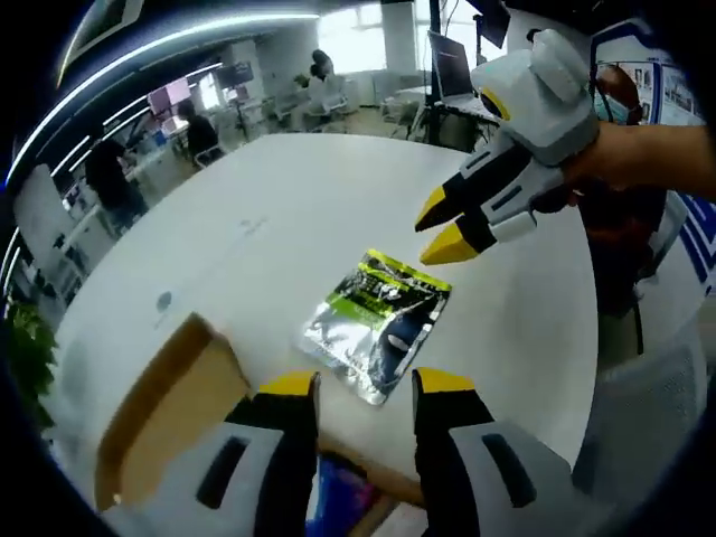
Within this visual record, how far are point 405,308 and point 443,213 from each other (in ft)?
0.363

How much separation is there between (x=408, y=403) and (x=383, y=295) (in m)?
0.124

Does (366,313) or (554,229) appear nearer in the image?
(366,313)

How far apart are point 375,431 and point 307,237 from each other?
0.280m

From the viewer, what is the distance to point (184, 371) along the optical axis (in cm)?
19.5

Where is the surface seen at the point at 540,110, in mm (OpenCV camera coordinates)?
(100, -89, 84)

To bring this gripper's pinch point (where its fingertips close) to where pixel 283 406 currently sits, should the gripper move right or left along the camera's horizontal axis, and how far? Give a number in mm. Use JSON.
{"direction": "left", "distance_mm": 28}

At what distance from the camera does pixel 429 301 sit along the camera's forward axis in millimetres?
260

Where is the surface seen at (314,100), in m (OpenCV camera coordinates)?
(-0.737, -2.358, 2.693)

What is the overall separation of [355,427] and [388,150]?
0.601 metres

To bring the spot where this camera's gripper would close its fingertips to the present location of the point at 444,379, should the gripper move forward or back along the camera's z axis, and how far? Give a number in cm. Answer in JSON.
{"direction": "back", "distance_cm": 2.6}

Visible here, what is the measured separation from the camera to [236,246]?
1.176 feet

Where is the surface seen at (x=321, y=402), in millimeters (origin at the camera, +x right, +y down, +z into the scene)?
(-43, 129, 195)

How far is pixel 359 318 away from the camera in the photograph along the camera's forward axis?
25.2cm

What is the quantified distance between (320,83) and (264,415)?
3691mm

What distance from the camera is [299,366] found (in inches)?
8.67

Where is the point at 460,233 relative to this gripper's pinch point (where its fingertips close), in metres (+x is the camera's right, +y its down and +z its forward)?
(0.070, -0.074, 0.036)

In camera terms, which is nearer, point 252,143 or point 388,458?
point 388,458

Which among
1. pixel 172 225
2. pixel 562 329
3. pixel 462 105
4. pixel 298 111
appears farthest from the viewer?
pixel 298 111

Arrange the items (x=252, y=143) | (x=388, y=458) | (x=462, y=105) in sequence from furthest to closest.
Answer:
(x=252, y=143) → (x=462, y=105) → (x=388, y=458)

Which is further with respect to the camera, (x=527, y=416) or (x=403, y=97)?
(x=403, y=97)

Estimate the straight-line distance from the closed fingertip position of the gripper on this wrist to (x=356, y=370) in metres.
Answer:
0.104

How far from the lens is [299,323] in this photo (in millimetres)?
255

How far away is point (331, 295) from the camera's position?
27.7 cm

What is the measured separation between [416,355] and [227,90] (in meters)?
3.815

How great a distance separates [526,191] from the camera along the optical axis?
0.123m

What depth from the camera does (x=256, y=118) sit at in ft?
10.185
